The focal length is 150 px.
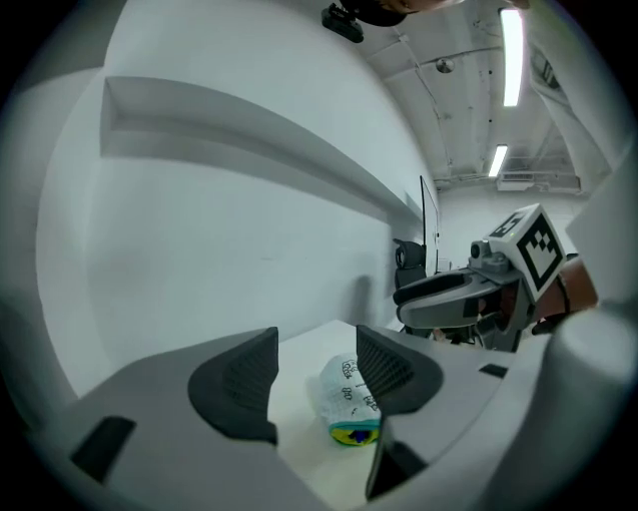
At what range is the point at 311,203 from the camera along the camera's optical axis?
2.110 ft

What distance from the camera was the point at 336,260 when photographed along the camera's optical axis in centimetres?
77.1

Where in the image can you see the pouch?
[343, 391]

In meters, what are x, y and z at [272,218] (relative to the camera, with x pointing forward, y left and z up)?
(0.521, 0.165, 0.131)

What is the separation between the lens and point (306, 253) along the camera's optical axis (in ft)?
2.09

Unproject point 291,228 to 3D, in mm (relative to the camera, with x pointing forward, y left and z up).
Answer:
(579, 106, 104)

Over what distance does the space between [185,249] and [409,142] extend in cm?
236.5

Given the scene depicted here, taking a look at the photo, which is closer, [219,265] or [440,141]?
[219,265]

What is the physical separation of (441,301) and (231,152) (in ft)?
2.01

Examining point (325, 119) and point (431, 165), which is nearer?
point (325, 119)

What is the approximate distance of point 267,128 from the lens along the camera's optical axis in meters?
0.39

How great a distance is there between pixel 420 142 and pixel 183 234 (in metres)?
3.62

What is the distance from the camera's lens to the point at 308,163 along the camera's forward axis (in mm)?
610

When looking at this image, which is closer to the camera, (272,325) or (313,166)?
(272,325)

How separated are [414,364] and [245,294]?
0.51 metres

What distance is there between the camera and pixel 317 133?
0.43 meters

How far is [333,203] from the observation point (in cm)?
73.6

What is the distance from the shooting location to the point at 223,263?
0.41 metres
